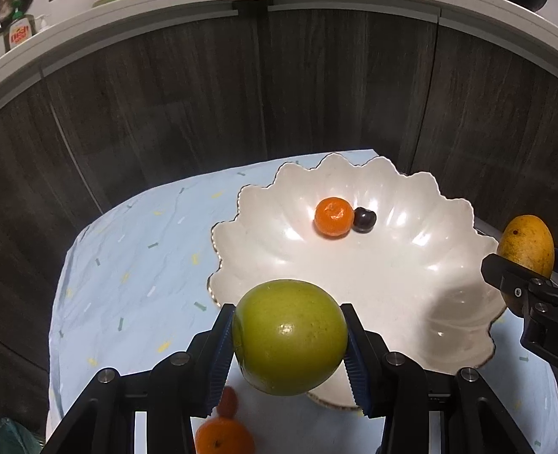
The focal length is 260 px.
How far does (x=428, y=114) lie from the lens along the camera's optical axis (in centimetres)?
34.9

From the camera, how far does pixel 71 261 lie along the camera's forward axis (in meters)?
0.29

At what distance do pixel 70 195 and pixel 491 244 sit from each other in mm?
600

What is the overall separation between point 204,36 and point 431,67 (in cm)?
40.7

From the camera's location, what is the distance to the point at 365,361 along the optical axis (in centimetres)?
6.9

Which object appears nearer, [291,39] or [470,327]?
[470,327]

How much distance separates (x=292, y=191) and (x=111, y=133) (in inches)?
13.11

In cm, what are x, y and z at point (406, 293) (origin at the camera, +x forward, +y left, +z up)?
(23.8, -13.2, -6.7)

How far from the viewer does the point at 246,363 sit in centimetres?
8.0

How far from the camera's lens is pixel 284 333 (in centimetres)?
7.7

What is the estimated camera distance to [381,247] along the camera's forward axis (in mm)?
284

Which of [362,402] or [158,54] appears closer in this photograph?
[362,402]

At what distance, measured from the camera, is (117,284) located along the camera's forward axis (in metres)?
0.27

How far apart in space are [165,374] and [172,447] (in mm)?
25

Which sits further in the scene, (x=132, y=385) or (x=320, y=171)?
(x=320, y=171)

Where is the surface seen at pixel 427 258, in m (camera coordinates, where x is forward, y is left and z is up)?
(0.262, -0.170, -0.034)

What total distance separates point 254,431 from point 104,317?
0.21 meters

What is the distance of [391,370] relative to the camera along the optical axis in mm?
62

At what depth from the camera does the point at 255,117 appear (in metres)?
0.60

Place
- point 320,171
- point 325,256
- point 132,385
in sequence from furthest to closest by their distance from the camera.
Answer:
point 320,171 → point 325,256 → point 132,385

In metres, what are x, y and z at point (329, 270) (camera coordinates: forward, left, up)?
(0.268, -0.054, -0.046)

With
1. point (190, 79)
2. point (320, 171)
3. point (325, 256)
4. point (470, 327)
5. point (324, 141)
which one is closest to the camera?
point (470, 327)

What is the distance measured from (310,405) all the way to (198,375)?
0.16 m
